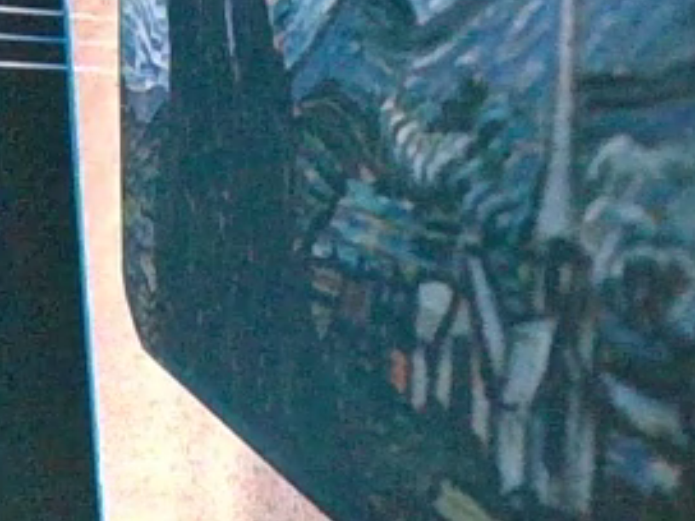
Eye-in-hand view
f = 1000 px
Operator: Of the surface at (249, 473) and the surface at (77, 468), which has the smaller depth?
Options: the surface at (249, 473) | the surface at (77, 468)
Robot: the surface at (249, 473)
Operator: Which one's nearer, the surface at (37, 458) or the surface at (246, 519)?
Options: the surface at (246, 519) | the surface at (37, 458)
Robot: the surface at (246, 519)
Operator: How long would a straight line from the surface at (37, 141) to the surface at (77, 468) be?
Options: 2064 mm | 463 mm | 220 mm | 978 mm
Robot: 220 mm
Operator: Please compare the surface at (37, 141) and the surface at (80, 3) and say which is nearer to the camera.
Options: the surface at (37, 141) | the surface at (80, 3)
Robot: the surface at (80, 3)
Operator: camera to the surface at (218, 504) distance pls
Options: 371 mm | 177 mm
Robot: 371 mm
